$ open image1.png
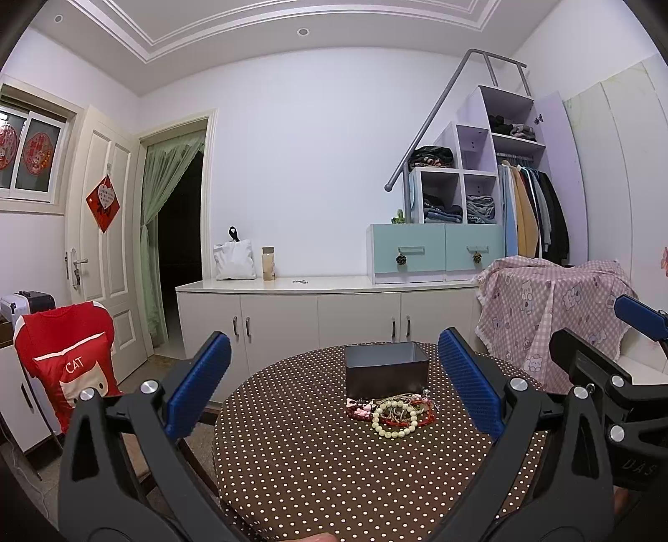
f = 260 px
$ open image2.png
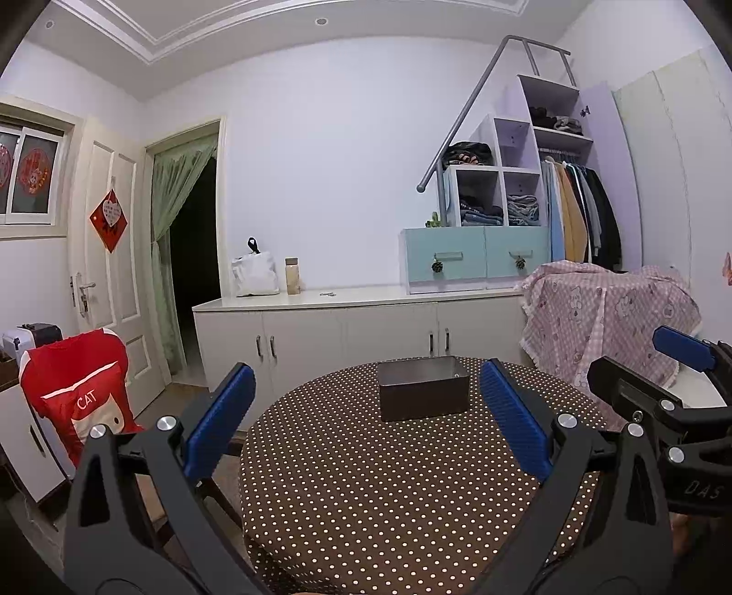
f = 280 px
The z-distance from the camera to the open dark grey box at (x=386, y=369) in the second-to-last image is 0.39 meters.
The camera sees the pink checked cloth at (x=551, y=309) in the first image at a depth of 0.64 meters.
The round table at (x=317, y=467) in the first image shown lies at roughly 0.23 meters from the camera.
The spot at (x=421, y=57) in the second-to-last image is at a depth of 1.52 meters.
